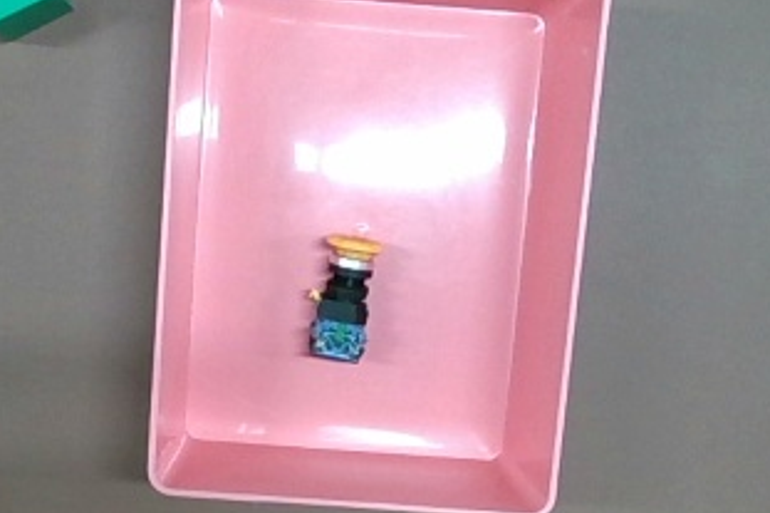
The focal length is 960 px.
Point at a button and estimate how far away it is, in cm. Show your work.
Position in the image: (350, 296)
Opposite edges: (333, 357), (352, 235)
Span in the image = √((352 − 333)² + (357 − 235)²) = 123 px
True span ≈ 8.0 cm
Depth = focal length × true span / span in the image = 960 × 8.0 / 123 = 62.4 cm
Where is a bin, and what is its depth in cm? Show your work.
Position in the image: (169, 241)
Opposite edges: (164, 209), (581, 241)
Span in the image = √((581 − 164)² + (241 − 209)²) = 418 px
True span ≈ 24.8 cm
Depth = focal length × true span / span in the image = 960 × 24.8 / 418 = 57.0 cm
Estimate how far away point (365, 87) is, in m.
0.631
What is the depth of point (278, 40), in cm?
62.7
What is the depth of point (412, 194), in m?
0.641
